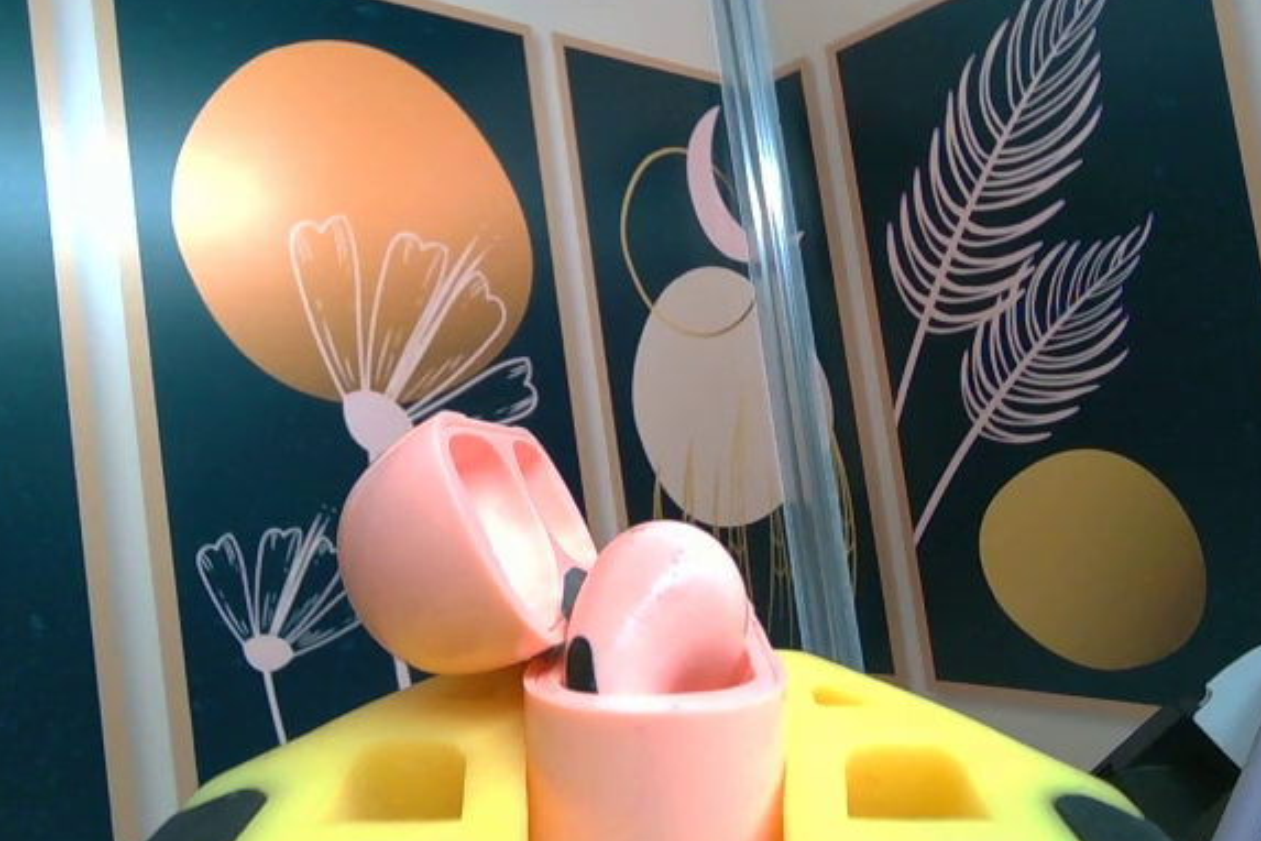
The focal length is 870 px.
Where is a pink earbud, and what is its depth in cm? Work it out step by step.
Location: (659, 621)
Endpoints: (573, 608), (751, 608)
Apparent size = 751 - 573 = 178 px
Physical size ≈ 1.5 cm
Distance = focal length × physical size / apparent size = 870 × 1.5 / 178 = 7.3 cm
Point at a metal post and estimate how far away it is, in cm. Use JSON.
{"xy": [747, 75], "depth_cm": 89.5}
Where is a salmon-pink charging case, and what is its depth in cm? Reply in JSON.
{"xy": [467, 555], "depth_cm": 7.1}
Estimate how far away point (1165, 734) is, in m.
0.233
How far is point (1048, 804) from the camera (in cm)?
6.3
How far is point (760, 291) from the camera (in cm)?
89.5
